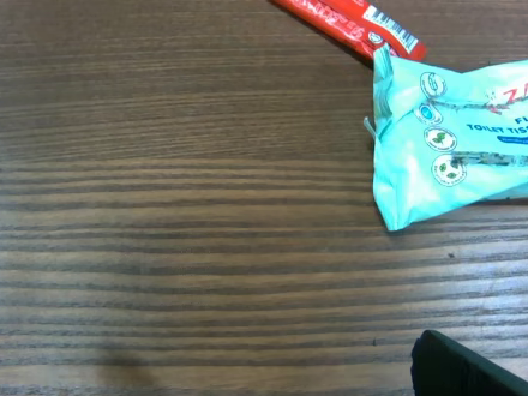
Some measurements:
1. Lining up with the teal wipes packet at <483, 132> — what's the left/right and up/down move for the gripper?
Right 123 millimetres / up 30 millimetres
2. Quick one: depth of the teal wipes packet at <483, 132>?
Approx. 173 millimetres
